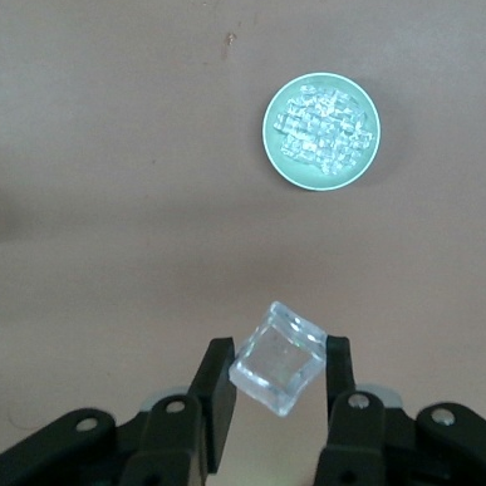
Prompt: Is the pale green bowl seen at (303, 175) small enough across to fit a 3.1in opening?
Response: No.

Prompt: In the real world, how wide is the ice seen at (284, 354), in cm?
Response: Close to 2.6cm.

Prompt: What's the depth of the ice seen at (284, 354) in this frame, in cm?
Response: Its depth is about 17.0cm.

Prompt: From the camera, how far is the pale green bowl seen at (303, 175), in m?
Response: 0.587m.

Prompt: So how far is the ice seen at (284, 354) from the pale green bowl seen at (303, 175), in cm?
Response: Straight line: 42.3cm.

